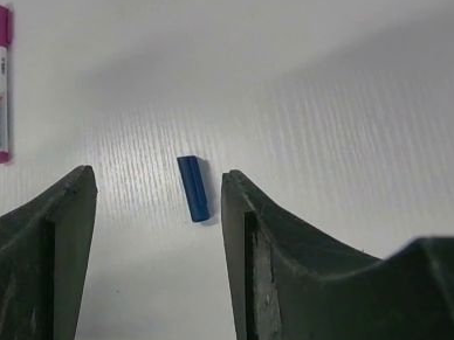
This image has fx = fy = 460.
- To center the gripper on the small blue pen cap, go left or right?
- That's right.
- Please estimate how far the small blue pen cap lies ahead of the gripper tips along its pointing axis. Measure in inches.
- Around 3.1 inches forward.
